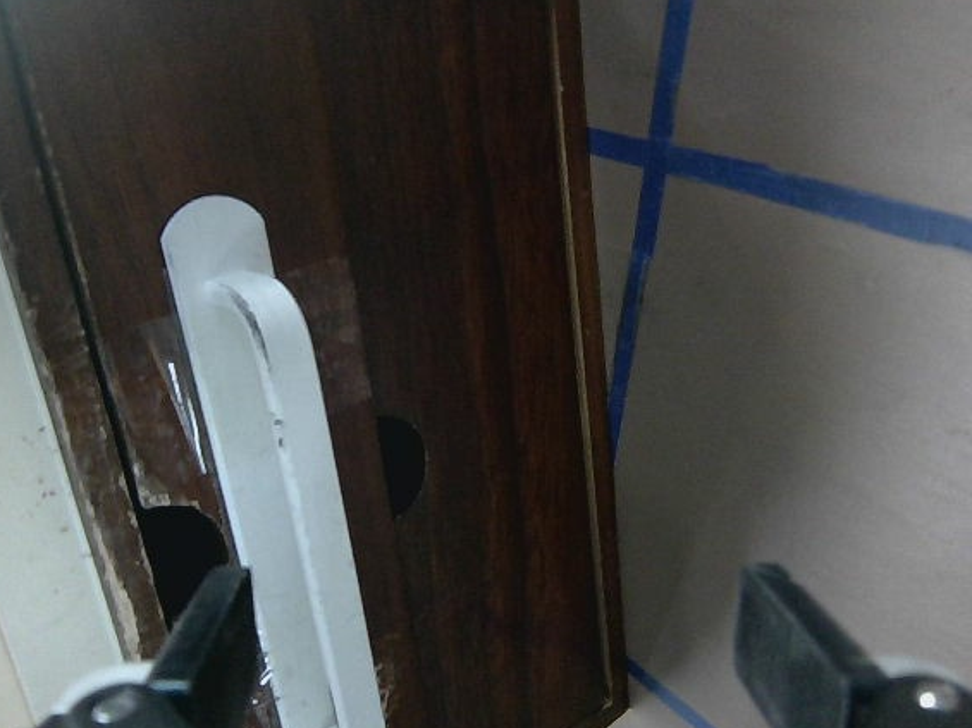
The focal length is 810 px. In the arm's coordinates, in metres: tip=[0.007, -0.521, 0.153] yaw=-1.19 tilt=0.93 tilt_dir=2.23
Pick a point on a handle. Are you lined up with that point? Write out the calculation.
Handle: at (246, 338)
Spot straight below the gripper: (887, 368)
Gap right in the picture ~ -0.100 m
Gap up in the picture ~ 0.020 m
Picture right, in the arm's axes = (cos(yaw), sin(yaw)) = (cos(-1.19), sin(-1.19)) = (0.372, -0.928)
Picture up, in the arm's axes = (-sin(yaw), cos(yaw)) = (0.928, 0.372)
Move = gap right * picture right + gap up * picture up = -0.100 * (0.372, -0.928) + 0.020 * (0.928, 0.372) = (-0.019, 0.100) m
New position = tip + move = (0.007, -0.521) + (-0.019, 0.100) = (-0.012, -0.421) m
Distance to move = sqrt((-0.019)**2 + 0.100**2) = 0.102 m
Lined up (within 0.02 m)? 0.102 >= 0.02, so no
